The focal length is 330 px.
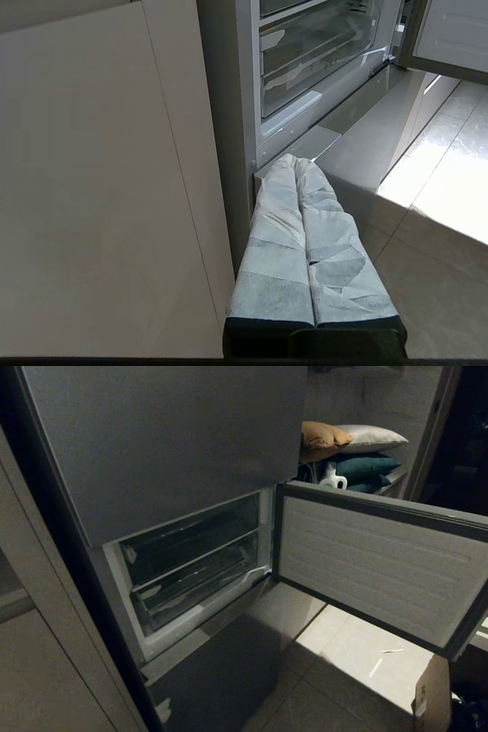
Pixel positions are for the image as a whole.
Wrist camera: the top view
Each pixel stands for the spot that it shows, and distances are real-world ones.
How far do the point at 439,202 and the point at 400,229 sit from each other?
25.6 centimetres

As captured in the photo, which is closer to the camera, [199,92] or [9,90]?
[9,90]

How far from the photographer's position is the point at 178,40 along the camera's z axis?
408 mm

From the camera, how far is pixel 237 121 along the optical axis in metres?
0.555

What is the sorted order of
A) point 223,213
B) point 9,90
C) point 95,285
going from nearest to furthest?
point 9,90, point 95,285, point 223,213

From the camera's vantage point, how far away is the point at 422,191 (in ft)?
4.601

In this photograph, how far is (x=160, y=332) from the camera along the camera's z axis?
25.00 inches

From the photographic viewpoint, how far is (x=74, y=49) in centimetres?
32.8

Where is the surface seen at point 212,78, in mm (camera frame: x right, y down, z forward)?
(-48, -162, 518)

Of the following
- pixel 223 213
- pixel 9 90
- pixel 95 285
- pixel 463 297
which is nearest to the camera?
pixel 9 90

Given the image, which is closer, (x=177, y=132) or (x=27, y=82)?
(x=27, y=82)

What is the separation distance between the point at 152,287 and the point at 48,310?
0.548 feet

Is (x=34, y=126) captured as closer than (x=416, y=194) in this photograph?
Yes

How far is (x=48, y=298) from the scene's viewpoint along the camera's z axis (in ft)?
1.368

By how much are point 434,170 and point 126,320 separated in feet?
4.838

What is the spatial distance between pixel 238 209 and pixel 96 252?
0.316 metres

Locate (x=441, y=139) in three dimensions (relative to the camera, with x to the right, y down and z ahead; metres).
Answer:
(1.030, -0.225, 1.645)

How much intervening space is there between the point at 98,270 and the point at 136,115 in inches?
8.62

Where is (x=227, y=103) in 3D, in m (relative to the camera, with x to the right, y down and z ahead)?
(-0.026, -0.129, 0.538)

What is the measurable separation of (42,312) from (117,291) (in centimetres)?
10.3

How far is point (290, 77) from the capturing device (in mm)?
609

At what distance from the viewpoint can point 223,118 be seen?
56.2cm

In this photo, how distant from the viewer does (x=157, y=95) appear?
1.370 feet
